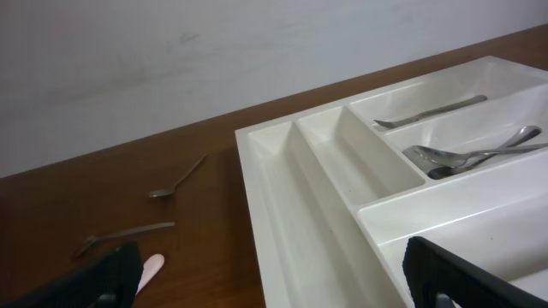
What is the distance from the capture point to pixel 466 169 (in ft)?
1.05

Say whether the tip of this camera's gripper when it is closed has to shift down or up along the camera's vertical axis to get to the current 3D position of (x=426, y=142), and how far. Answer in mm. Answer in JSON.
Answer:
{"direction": "up", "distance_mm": 50}

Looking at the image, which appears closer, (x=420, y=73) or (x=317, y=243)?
(x=317, y=243)

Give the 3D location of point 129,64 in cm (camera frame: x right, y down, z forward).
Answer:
(-27.7, -17.2, 52.5)

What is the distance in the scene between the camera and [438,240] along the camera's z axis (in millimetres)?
264

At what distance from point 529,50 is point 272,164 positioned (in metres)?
0.57

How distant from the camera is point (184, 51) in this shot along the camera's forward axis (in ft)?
1.74

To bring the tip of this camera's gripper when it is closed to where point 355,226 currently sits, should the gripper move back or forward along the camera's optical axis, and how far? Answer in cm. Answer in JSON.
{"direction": "forward", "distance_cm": 14.7}

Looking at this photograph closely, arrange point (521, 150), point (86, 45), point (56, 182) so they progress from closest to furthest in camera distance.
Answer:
point (521, 150) < point (86, 45) < point (56, 182)

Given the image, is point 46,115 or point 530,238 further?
point 46,115

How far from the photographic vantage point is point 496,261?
0.780 ft

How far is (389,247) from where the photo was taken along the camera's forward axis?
10.67 inches

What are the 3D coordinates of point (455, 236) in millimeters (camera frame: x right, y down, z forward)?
(173, 79, 264)

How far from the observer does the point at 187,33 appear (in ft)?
1.69

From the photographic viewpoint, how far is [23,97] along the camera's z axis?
0.52 meters

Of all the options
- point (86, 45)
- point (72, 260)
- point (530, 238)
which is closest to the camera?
point (530, 238)

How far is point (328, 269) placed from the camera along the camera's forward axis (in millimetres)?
264

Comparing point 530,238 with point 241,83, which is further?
point 241,83

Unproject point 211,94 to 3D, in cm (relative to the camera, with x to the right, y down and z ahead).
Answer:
(-13.5, -12.7, 58.4)

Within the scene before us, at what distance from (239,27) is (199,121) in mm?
212

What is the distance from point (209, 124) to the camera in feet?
1.93

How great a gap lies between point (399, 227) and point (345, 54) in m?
0.43

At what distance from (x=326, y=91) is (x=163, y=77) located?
335 mm

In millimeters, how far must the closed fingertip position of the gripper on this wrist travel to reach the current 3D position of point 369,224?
191

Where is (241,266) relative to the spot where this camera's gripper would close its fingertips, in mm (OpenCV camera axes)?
(-34, 83, 194)

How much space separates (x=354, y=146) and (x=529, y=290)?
23.2 cm

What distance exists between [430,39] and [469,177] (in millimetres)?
472
